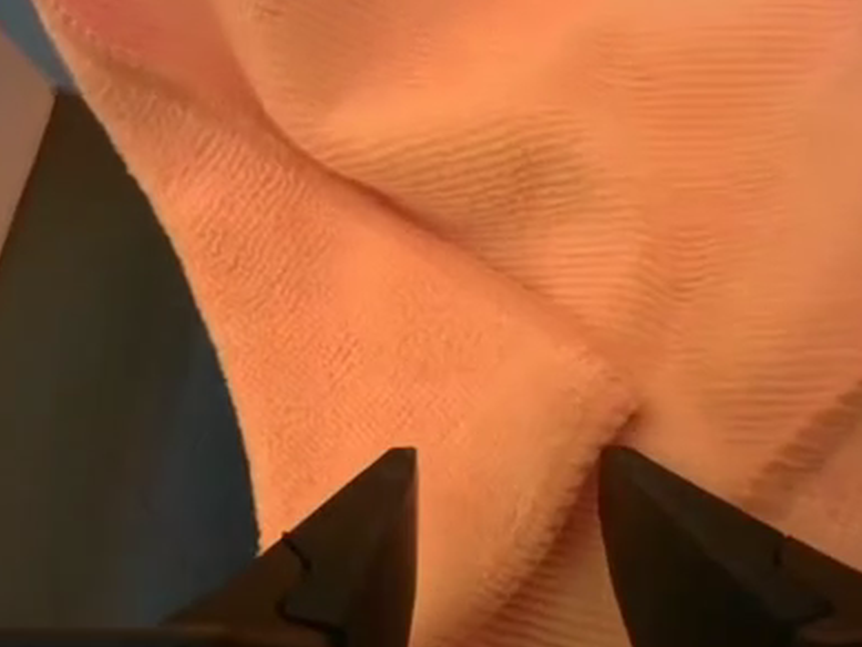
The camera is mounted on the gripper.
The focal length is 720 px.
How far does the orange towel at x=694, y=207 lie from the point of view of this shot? Around 129 mm
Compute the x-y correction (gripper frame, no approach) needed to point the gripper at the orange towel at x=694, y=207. Right by 34 mm, up by 37 mm
